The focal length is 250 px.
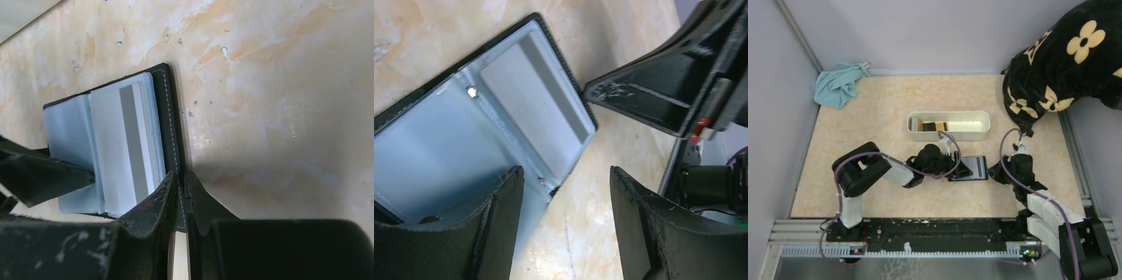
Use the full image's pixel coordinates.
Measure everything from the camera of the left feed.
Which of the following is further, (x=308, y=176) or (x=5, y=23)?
(x=5, y=23)

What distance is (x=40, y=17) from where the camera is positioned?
234 millimetres

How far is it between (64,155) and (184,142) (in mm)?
124

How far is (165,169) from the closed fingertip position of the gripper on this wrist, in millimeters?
13

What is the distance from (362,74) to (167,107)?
0.097 meters

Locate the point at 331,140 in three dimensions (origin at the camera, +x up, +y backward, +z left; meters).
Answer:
(0.000, -0.109, -0.063)

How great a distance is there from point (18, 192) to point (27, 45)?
0.148m

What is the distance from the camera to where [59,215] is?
25.8 cm

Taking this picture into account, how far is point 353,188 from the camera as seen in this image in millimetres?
106

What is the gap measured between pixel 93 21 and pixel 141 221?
17.2 cm

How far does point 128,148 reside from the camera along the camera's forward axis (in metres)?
0.168

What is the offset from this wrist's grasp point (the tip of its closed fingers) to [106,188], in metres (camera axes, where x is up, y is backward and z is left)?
(-0.015, -0.039, 0.057)

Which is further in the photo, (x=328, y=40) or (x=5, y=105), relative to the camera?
(x=5, y=105)

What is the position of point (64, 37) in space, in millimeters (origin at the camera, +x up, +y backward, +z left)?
(89, -216, 106)

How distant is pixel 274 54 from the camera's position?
0.118 m

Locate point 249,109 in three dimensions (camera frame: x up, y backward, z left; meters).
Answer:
(0.016, -0.128, -0.032)

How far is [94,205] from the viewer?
0.662 feet

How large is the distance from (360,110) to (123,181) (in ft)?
0.467

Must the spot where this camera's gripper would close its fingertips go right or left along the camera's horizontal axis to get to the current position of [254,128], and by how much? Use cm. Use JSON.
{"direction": "right", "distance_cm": 3.8}

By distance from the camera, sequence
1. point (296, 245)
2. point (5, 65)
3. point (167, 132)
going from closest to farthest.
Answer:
point (296, 245)
point (167, 132)
point (5, 65)

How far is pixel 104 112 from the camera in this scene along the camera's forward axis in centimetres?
17.9

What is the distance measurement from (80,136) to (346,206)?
18.3 centimetres

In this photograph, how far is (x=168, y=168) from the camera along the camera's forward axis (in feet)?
0.509

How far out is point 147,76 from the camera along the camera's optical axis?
0.153 metres

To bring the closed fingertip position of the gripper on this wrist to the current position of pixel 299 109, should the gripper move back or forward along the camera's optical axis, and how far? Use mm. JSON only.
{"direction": "back", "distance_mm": 34}

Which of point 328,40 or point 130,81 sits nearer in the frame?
point 328,40

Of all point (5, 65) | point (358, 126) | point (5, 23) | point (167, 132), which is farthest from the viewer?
point (5, 65)
